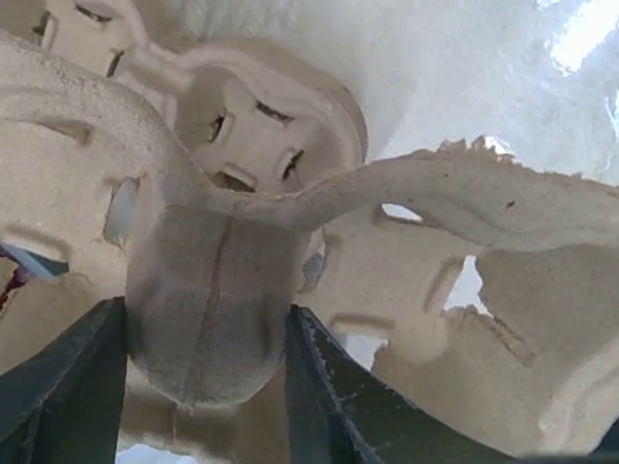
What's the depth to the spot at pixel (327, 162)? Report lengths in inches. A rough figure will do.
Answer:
12 in
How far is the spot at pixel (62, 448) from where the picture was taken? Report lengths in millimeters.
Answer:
82 mm
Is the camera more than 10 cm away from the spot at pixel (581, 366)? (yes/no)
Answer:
Yes
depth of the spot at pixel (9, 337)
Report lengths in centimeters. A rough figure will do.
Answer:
16 cm
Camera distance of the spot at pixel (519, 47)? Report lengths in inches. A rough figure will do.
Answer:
13 in
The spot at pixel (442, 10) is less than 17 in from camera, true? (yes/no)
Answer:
Yes
